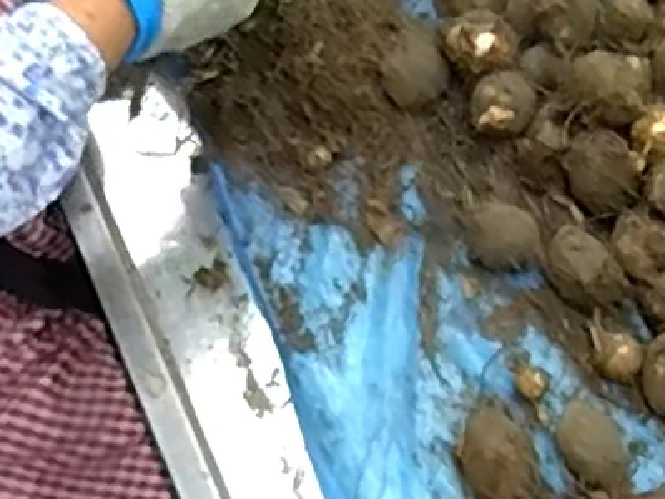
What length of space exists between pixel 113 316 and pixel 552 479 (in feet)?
0.87

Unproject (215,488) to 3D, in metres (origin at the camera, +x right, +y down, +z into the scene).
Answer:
(-0.062, 0.128, 0.532)

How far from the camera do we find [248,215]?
62.5 centimetres

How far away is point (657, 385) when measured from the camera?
0.53 meters

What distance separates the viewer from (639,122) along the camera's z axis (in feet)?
1.89

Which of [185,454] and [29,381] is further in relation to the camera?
[29,381]

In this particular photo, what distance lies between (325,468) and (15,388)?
0.20 meters

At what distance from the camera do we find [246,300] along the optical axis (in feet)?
1.96

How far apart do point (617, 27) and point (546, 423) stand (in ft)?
0.83

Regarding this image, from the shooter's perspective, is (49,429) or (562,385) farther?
(49,429)

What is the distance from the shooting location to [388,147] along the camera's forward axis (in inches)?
24.72

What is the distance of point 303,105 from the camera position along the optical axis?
0.63 metres

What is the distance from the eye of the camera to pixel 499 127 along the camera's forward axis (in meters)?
0.60

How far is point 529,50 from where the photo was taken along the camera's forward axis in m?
0.63

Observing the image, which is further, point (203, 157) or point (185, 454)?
point (203, 157)

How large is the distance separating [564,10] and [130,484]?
15.99 inches

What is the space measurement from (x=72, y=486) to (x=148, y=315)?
0.420 ft

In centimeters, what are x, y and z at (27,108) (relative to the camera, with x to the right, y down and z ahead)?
(-13.4, -6.1, 46.4)

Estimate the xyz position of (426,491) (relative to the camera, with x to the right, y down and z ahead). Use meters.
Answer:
(0.052, 0.135, 0.538)

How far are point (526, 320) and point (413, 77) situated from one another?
168 millimetres

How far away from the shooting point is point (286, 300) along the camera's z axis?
596 millimetres
